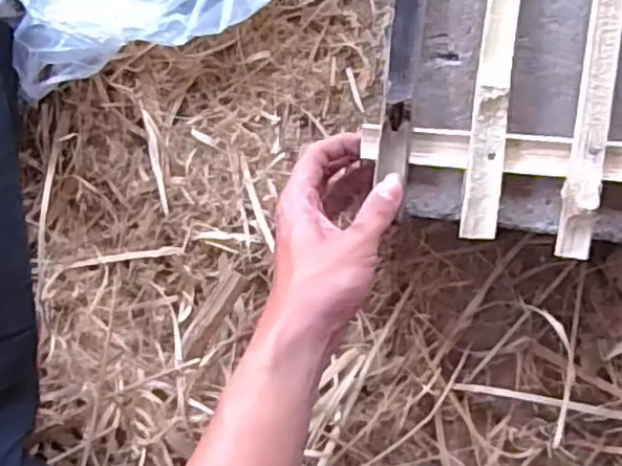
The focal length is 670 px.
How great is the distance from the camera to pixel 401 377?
0.535m

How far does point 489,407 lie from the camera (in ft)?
1.770

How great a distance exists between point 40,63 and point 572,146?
0.366 metres

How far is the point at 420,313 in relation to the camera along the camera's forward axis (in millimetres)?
528

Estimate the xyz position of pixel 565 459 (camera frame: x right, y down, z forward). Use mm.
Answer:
(188, 168, 531)

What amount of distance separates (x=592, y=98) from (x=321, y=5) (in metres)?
0.214

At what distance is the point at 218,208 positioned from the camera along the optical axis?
53.6 cm

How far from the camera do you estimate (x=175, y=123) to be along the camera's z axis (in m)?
0.535

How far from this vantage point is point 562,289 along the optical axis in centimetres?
52.1

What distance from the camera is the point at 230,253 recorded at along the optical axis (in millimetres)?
525

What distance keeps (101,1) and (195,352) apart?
27.3cm

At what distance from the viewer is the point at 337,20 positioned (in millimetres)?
521

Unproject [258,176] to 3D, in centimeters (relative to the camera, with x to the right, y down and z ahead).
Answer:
(-4.3, -4.6, 53.1)

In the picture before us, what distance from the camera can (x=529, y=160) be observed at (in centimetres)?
43.8

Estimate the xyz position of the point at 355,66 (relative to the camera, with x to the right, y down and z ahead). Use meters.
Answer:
(0.033, -0.132, 0.525)
